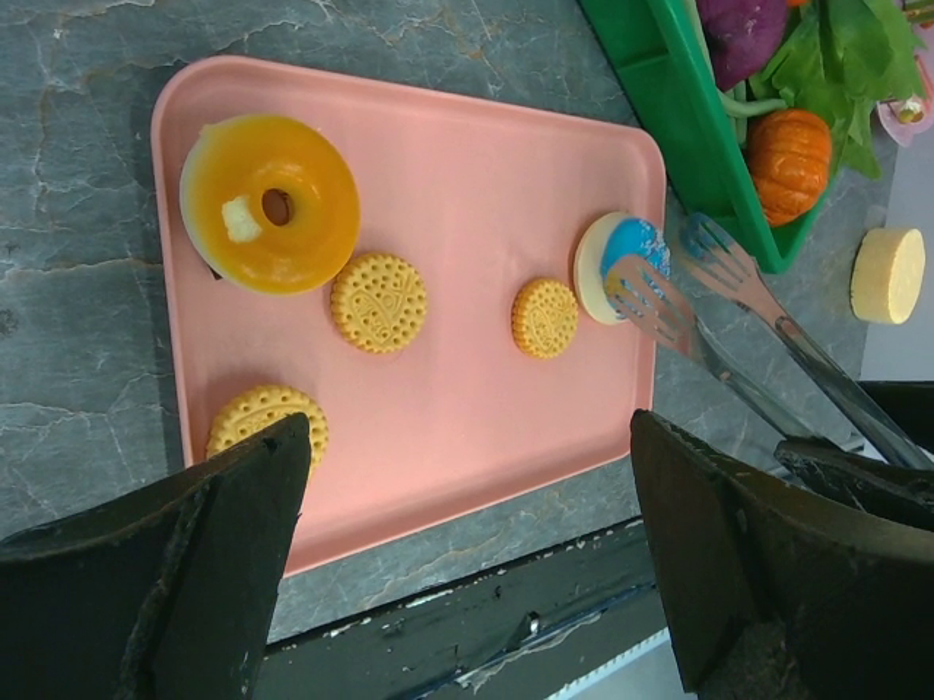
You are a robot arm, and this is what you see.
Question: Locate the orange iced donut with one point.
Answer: (270, 206)

